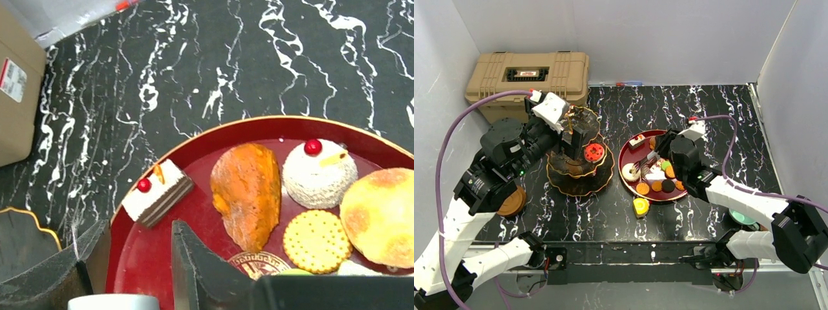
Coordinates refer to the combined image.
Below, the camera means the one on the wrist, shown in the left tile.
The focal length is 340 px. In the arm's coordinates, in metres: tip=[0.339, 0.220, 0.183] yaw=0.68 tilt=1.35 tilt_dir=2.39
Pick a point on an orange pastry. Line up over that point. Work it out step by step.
Orange pastry: at (246, 189)
Spot straight below the gripper: (246, 282)
Gap right in the image ~ 0.017 m
Gap up in the image ~ 0.071 m
Image right, in the arm's axes = (cos(yaw), sin(yaw)) = (cos(0.68), sin(0.68)) = (0.778, 0.629)
Image up, in the arm's axes = (-sin(yaw), cos(yaw)) = (-0.629, 0.778)
Move = gap right * image right + gap up * image up = 0.017 * (0.778, 0.629) + 0.071 * (-0.629, 0.778) = (-0.031, 0.066) m
Goal = tip + move = (0.339, 0.220) + (-0.031, 0.066) = (0.308, 0.286) m
Distance to move = sqrt((-0.031)**2 + 0.066**2) = 0.073 m
Lined up already (within 0.02 m)? 0.073 >= 0.02, so no
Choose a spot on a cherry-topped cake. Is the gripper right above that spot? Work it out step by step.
Cherry-topped cake: at (318, 172)
Spot straight below the gripper: (246, 282)
Gap right in the image ~ 0.074 m
Gap up in the image ~ 0.070 m
Image right, in the arm's axes = (cos(yaw), sin(yaw)) = (cos(0.68), sin(0.68)) = (0.778, 0.629)
Image up, in the arm's axes = (-sin(yaw), cos(yaw)) = (-0.629, 0.778)
Move = gap right * image right + gap up * image up = 0.074 * (0.778, 0.629) + 0.070 * (-0.629, 0.778) = (0.014, 0.101) m
Goal = tip + move = (0.339, 0.220) + (0.014, 0.101) = (0.353, 0.321) m
Distance to move = sqrt(0.014**2 + 0.101**2) = 0.102 m
Lined up (within 0.02 m)? 0.102 >= 0.02, so no
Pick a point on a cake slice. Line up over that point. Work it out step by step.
Cake slice: at (157, 193)
Spot straight below the gripper: (246, 282)
Gap right in the image ~ -0.061 m
Gap up in the image ~ 0.080 m
Image right, in the arm's axes = (cos(yaw), sin(yaw)) = (cos(0.68), sin(0.68)) = (0.778, 0.629)
Image up, in the arm's axes = (-sin(yaw), cos(yaw)) = (-0.629, 0.778)
Move = gap right * image right + gap up * image up = -0.061 * (0.778, 0.629) + 0.080 * (-0.629, 0.778) = (-0.098, 0.024) m
Goal = tip + move = (0.339, 0.220) + (-0.098, 0.024) = (0.241, 0.244) m
Distance to move = sqrt((-0.098)**2 + 0.024**2) = 0.101 m
Lined up already (within 0.02 m)? 0.101 >= 0.02, so no
